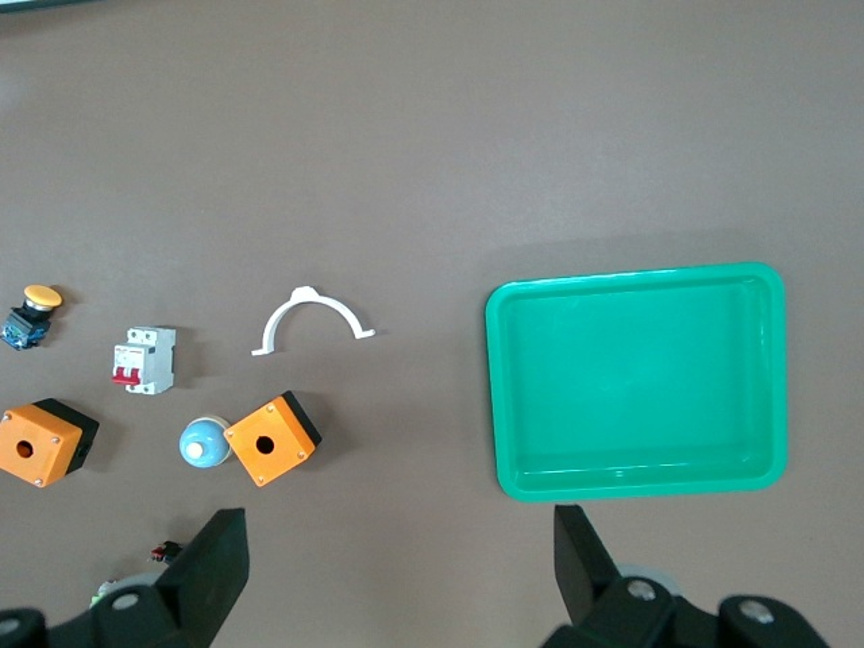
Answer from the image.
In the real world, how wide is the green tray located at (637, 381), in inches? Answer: Just about 12.7 in.
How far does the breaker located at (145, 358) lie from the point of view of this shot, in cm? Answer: 59.6 cm.
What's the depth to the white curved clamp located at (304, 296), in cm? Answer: That's 62.1 cm.
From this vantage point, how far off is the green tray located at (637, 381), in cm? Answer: About 61.6 cm from the camera.
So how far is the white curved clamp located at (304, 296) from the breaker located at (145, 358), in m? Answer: I get 0.194 m.
